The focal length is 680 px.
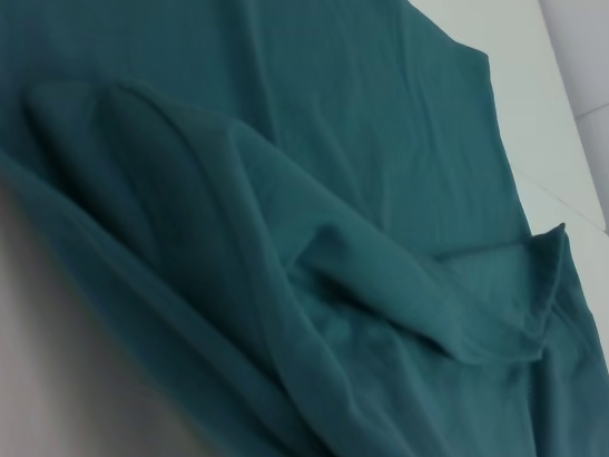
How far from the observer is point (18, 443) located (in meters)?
0.197

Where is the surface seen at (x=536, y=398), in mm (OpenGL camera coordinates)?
(155, -114, -456)

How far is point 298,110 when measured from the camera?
0.372m

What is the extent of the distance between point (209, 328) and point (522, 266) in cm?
37.5

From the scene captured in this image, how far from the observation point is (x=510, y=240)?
563mm

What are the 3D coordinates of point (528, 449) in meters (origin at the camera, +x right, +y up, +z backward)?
(0.137, -0.136, -0.417)

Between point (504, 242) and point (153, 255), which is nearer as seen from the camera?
point (153, 255)

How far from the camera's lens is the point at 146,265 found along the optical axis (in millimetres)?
234

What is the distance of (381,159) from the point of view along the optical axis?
43.3 cm

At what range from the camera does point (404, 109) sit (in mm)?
490

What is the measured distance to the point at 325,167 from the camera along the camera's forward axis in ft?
1.216

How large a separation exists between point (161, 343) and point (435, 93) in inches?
15.26

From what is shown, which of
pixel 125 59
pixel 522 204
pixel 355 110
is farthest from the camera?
pixel 522 204

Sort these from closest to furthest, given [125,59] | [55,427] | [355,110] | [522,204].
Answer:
1. [55,427]
2. [125,59]
3. [355,110]
4. [522,204]

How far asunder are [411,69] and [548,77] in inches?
18.52

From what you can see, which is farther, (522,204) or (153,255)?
(522,204)

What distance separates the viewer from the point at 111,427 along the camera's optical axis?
0.221m

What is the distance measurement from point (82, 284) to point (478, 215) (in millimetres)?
373

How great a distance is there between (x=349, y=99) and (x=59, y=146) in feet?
0.750

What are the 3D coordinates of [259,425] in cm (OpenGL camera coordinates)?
(-1.6, -6.9, -23.8)

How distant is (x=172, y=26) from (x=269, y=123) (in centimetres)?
6.4

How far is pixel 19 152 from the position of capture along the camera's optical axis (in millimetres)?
226
